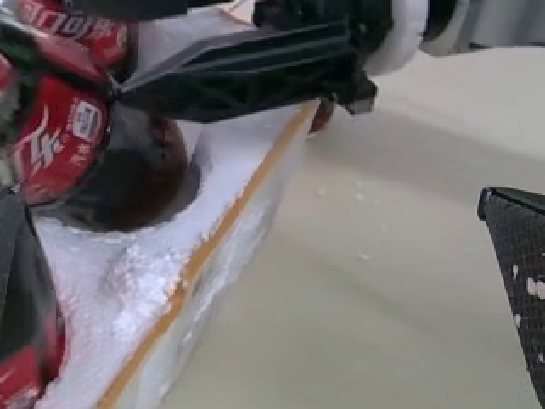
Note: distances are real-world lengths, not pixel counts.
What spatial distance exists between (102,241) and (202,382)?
102 millimetres

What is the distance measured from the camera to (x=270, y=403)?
11.30 inches

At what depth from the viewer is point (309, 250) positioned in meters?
0.355

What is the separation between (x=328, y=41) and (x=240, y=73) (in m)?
0.034

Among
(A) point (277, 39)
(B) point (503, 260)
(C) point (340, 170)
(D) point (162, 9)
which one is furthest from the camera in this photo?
(C) point (340, 170)

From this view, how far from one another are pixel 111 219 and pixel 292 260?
0.145 m

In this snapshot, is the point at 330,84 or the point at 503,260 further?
the point at 330,84

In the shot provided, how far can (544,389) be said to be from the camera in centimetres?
9.3

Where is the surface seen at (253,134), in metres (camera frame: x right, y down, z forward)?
(-0.008, -0.027, 0.259)

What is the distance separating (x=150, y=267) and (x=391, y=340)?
0.514 ft

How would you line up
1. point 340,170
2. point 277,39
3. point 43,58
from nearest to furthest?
point 43,58 < point 277,39 < point 340,170

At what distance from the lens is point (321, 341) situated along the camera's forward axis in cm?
31.5

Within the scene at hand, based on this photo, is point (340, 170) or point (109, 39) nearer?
point (109, 39)

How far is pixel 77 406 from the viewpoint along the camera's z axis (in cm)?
17.0

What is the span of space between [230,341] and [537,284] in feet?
0.736

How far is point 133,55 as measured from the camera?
311 millimetres

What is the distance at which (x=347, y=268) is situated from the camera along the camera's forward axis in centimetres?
35.1

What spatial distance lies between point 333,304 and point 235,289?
0.048 meters

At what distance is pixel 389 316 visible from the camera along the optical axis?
0.334 metres

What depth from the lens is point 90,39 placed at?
0.287 metres

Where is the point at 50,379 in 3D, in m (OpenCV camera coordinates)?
(-0.058, 0.046, 0.173)

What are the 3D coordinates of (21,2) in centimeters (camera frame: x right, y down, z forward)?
(-11.3, -9.1, 28.4)

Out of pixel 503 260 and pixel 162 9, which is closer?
pixel 503 260
